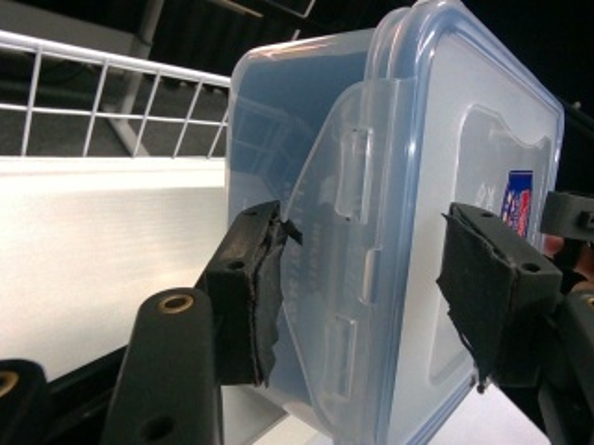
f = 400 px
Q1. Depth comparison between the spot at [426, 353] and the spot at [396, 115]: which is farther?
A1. The spot at [426, 353]

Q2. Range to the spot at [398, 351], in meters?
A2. Around 0.106 metres

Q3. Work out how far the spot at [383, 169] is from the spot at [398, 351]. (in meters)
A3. Around 0.049 metres

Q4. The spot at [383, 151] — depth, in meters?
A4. Around 0.093 metres

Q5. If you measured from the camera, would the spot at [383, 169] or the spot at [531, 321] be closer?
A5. The spot at [531, 321]

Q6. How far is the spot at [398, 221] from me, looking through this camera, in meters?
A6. Around 0.095 metres

